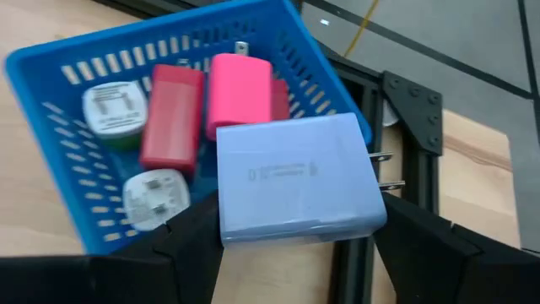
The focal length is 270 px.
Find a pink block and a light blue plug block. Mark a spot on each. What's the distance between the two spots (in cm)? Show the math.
Pink block: at (240, 73), depth ≈ 14.4 cm
Light blue plug block: at (299, 185), depth ≈ 8.6 cm
Gap across the image ≈ 5.8 cm
Depth gap = 14.4 - 8.6 = 5.8 cm
Straight-line distance = √(gap across the image² + depth gap²) = √(5.8² + 5.8²) = 8.2 cm
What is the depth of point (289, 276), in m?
0.181
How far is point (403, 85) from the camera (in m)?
0.231
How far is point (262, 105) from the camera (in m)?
0.142
